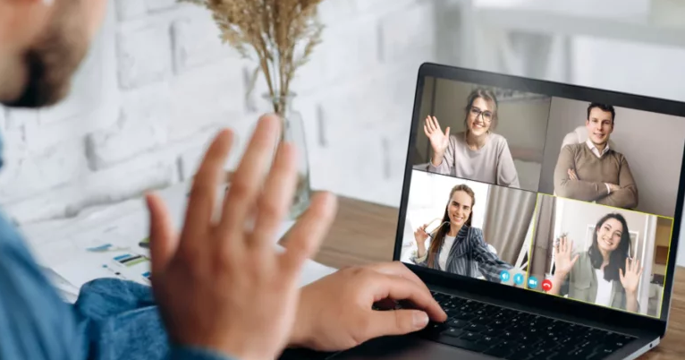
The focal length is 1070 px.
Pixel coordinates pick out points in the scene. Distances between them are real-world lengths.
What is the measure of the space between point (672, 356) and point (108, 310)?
55cm

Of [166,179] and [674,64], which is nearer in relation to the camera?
[166,179]

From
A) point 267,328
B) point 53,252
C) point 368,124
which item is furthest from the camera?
point 368,124

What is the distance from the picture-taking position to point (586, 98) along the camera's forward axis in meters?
1.09

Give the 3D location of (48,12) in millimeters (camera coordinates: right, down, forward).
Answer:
(-187, -106, 676)

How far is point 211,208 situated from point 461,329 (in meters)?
0.48

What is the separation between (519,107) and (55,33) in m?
0.57

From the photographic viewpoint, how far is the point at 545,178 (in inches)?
43.4

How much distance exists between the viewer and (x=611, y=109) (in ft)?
3.52

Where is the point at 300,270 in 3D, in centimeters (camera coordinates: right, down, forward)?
(-3, 6, 67)

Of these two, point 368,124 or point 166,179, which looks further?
point 368,124

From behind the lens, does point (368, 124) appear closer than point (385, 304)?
No

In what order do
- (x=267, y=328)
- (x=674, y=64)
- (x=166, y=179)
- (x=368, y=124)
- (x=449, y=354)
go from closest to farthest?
(x=267, y=328) → (x=449, y=354) → (x=166, y=179) → (x=368, y=124) → (x=674, y=64)

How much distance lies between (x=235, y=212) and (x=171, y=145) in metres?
1.00

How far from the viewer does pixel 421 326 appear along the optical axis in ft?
3.48

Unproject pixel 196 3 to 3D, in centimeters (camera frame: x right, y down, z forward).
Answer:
(-19, -24, 142)

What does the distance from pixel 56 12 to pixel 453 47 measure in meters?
1.68

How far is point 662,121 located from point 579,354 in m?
0.24

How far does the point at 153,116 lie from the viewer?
1.59m

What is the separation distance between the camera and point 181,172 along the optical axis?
1667 millimetres

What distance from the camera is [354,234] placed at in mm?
1398

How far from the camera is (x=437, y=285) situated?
1181mm

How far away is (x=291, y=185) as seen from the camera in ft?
2.24
